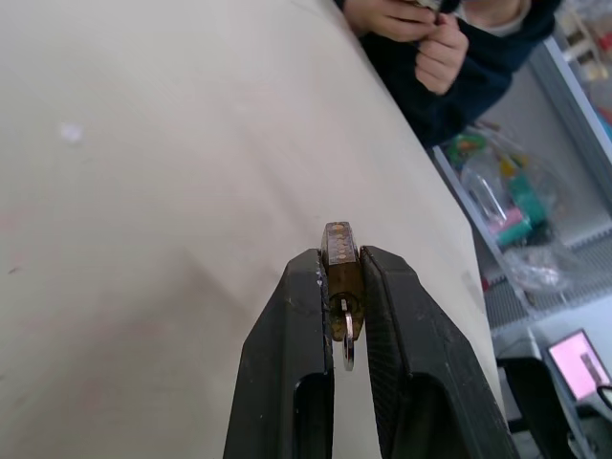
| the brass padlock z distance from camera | 94 mm. |
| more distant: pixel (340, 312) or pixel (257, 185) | Pixel (257, 185). |
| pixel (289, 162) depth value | 188 mm. |
